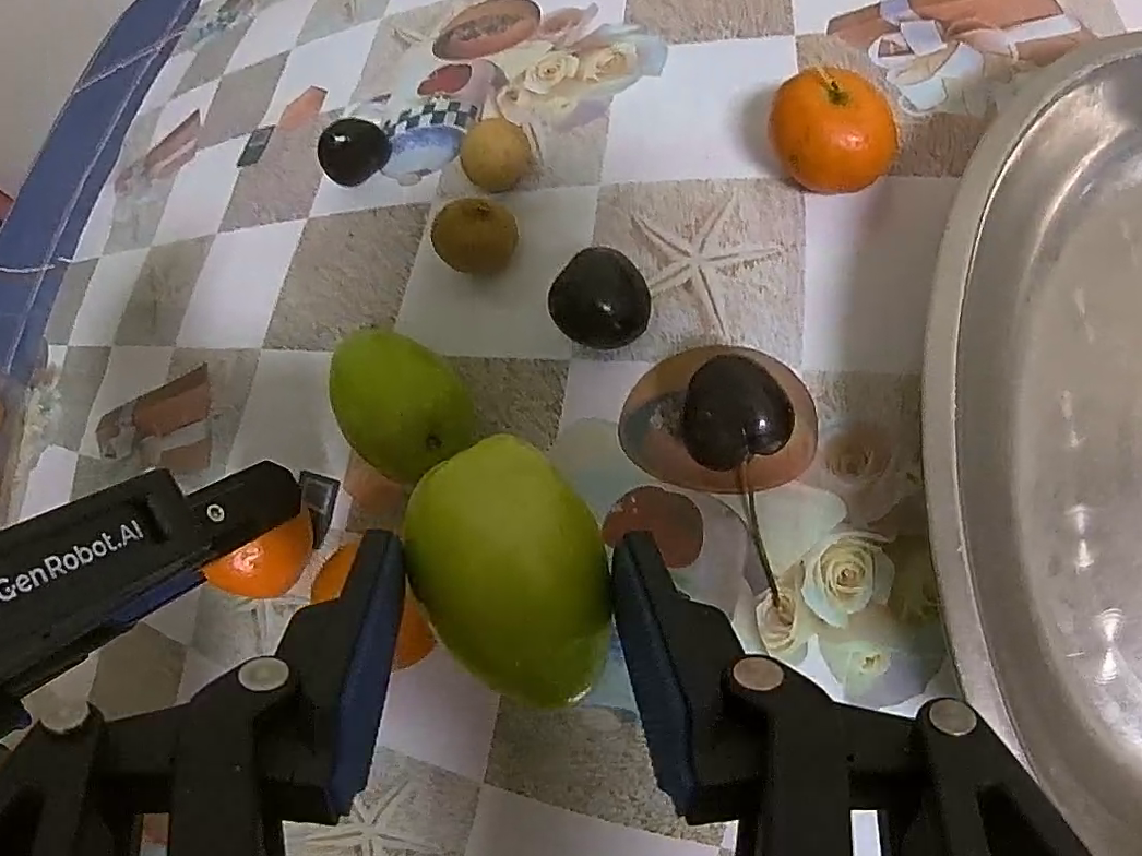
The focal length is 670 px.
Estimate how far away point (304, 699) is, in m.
0.08
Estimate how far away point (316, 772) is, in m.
0.07
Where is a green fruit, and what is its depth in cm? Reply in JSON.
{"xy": [507, 560], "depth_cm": 11.2}
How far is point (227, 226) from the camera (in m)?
0.30
